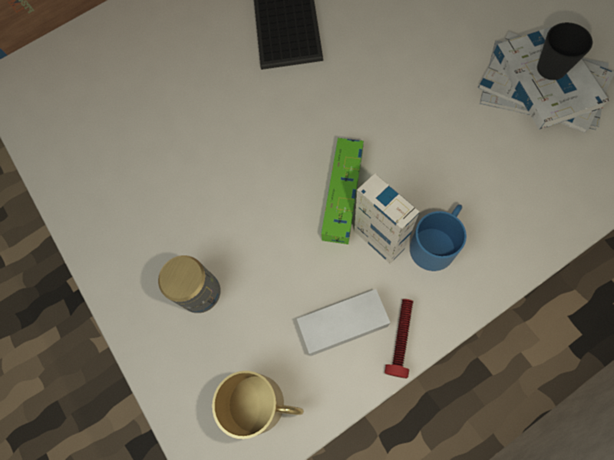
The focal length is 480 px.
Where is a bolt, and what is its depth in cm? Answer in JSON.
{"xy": [401, 342], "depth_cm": 76.9}
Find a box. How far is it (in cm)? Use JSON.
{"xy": [384, 218], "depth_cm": 69.3}
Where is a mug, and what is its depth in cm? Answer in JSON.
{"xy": [249, 405], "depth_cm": 77.3}
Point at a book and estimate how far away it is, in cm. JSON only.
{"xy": [543, 91], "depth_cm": 88.1}
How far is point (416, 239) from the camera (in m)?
0.77
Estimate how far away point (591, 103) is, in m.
0.87
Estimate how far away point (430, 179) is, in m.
0.89
